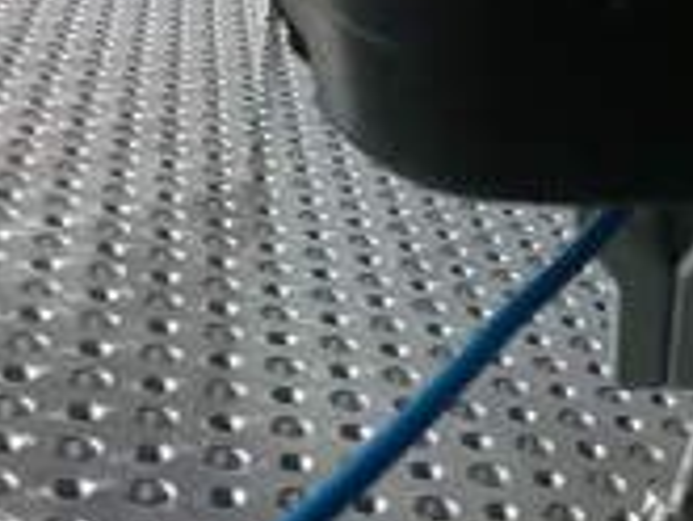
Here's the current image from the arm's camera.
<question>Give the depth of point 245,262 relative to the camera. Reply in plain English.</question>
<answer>The estimated depth of point 245,262 from the camera is 36.5 cm.</answer>
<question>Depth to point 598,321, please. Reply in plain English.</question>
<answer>The camera is separated from point 598,321 by 36.8 cm.</answer>
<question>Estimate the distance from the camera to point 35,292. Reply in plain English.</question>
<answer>The picture puts point 35,292 at a depth of 33.2 cm.</answer>
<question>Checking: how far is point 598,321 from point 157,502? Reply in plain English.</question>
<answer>The vector from point 598,321 to point 157,502 has a length of 15.7 cm.</answer>
